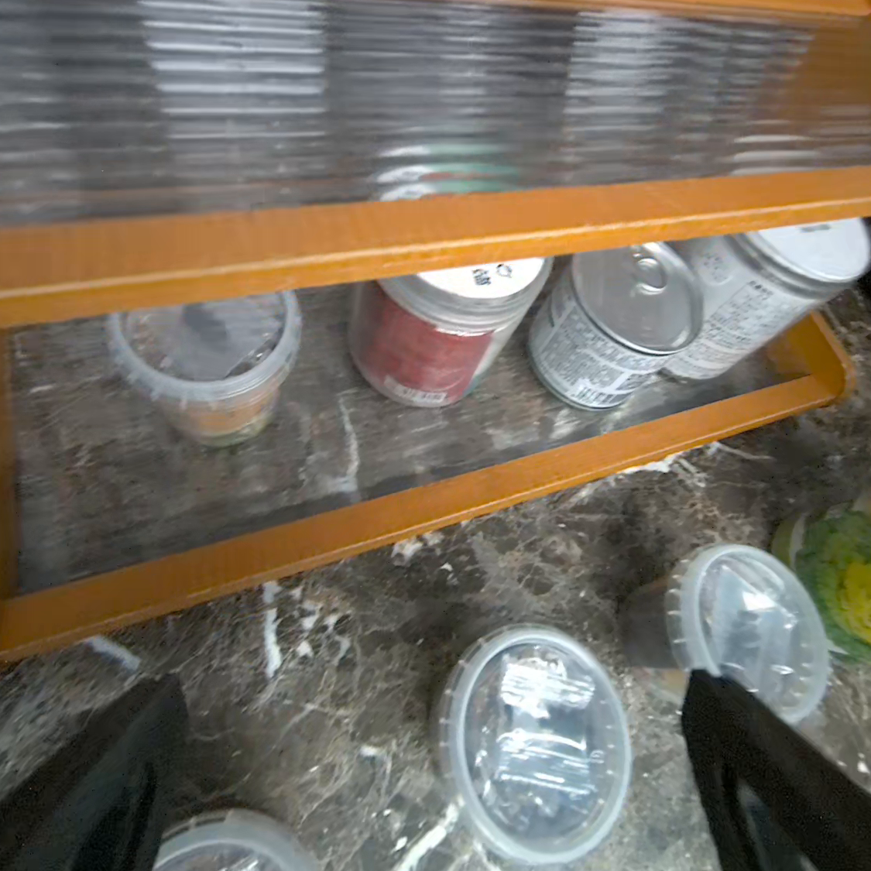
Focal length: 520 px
Would the hand remain short of the red-labelled jar following a 12 centimeters forward move along its axis? Answer in JSON.
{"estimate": true}
Looking at the wrist camera feed, what's the up/down separation between the red-labelled jar and the gripper's pointing line in cm? Answer in JSON. Use signs: + is down.
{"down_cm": -1.8}
In image terms, is the tin can seen at x=621, y=313 left of the end effector? Answer in JSON.
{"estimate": false}
on the wrist cam picture how far up or down is the tin can seen at x=621, y=313 from where the fingers aim
Measure in cm. Answer in JSON. Count down as positive.
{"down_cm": -0.8}
Going 10 centimeters along the direction the fingers point: short of the tin can seen at x=621, y=313 still? Answer in JSON.
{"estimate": true}
